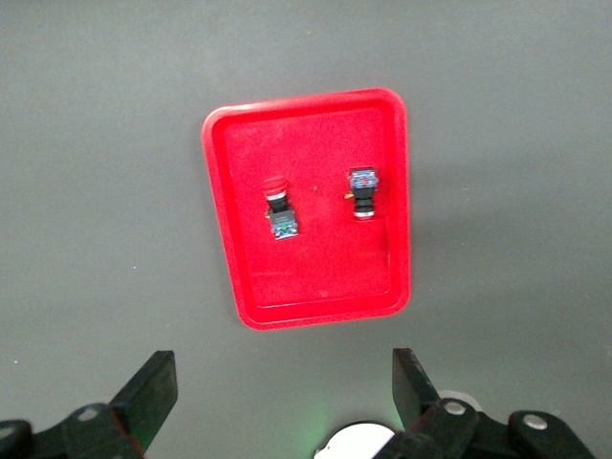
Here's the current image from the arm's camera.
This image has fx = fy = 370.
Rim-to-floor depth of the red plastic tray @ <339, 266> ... 2.5 centimetres
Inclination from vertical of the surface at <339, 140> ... 89 degrees
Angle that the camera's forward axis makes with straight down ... 19 degrees
